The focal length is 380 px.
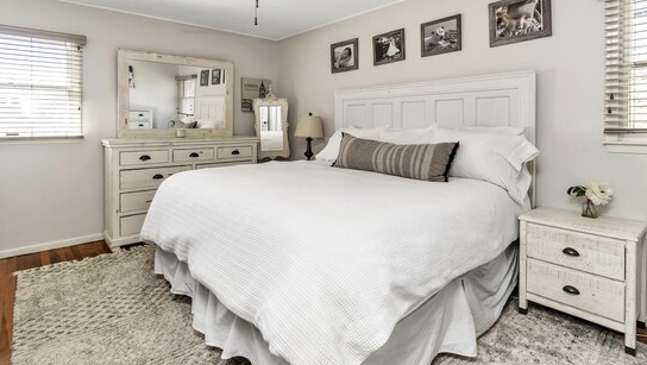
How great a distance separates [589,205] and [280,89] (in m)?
3.84

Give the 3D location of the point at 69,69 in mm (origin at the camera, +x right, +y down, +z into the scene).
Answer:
(-2406, -1072, 3558)

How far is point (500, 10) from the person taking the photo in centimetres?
279

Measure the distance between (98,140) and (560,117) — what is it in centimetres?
406

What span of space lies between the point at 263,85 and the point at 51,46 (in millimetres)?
2273

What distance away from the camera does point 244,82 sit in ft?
15.6

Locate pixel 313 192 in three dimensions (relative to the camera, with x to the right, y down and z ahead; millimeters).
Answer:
(-54, 50, 2034)

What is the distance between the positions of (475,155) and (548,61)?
86 centimetres

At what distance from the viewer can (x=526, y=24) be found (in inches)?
104

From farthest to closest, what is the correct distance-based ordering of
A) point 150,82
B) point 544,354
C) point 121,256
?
point 150,82 → point 121,256 → point 544,354

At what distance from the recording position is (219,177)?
2.51 m

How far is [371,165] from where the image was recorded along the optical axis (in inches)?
112

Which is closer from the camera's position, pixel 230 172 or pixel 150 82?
pixel 230 172

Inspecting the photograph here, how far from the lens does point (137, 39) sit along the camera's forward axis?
12.8 ft

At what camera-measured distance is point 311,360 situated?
1227 mm

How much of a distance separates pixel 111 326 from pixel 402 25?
329cm

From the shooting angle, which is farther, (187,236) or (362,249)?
(187,236)

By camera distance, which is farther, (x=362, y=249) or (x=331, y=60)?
(x=331, y=60)

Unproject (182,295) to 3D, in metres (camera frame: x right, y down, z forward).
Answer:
(-0.95, 0.76, 2.56)

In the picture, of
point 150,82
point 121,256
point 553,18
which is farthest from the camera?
point 150,82

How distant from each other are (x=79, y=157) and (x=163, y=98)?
1.02 m

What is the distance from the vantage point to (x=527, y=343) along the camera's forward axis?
202cm

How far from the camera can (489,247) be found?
6.65 feet
